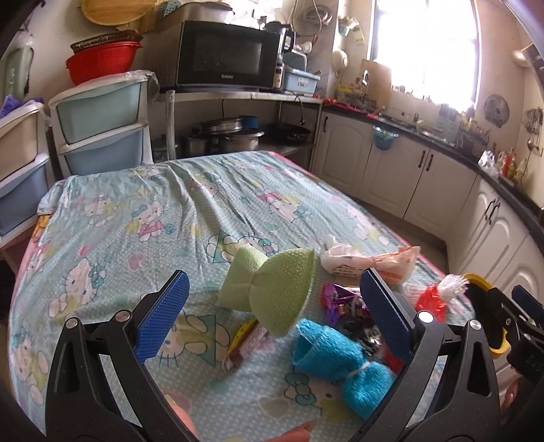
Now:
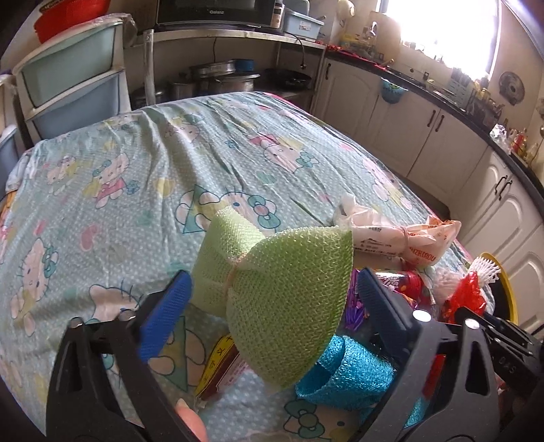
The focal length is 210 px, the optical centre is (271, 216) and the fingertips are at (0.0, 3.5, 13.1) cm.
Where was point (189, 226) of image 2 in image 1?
[217, 258]
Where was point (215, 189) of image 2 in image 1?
[234, 234]
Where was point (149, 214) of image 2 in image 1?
[186, 249]
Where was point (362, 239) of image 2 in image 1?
[338, 265]
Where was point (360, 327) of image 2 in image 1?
[338, 322]
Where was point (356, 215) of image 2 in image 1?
[333, 248]
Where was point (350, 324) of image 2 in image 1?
[330, 320]
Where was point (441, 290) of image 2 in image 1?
[410, 300]
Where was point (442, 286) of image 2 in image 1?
[410, 297]
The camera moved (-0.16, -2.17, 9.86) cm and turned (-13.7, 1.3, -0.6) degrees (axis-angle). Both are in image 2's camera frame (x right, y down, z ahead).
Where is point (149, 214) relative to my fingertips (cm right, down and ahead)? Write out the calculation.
In image 1: (186, 249)
Lens distortion: too large to triangulate
Depth by eye ≈ 21.3 cm
Right of the camera ≈ -14.1 cm
Down from the camera ≈ -0.2 cm
Offset = (right, down, depth) − fingertips = (-14.1, -0.2, 21.3) − (0.0, 3.5, 13.1) = (-14.1, -3.7, 8.2) cm
If I closed now, would that point be between the fingertips? no
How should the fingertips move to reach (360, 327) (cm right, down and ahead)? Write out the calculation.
In image 1: (338, 322)
Lens distortion: noticeable, but triangulation still works here
Without the rotation = (338, 322) rotated by (13.7, -1.3, 0.6) degrees = (327, 265)
Parallax in y = 265 − 327 = -62 px
Pixels from centre = 265 − 216 = 49 px
Depth = (focal length × move down − pixels from centre × move ahead) / parallax = (210 × (-2.17) − 49 × 9.86) / (-62) = (-455.7 − 483.14) / (-62) = -938.84 / (-62) = 15.1 cm
Right of the camera ≈ 7.7 cm
Down from the camera ≈ 9.6 cm
Offset = (right, down, depth) − fingertips = (7.7, 9.6, 15.1) − (0.0, 3.5, 13.1) = (7.7, 6.1, 2.0) cm
If I closed now, would that point be between the fingertips? no
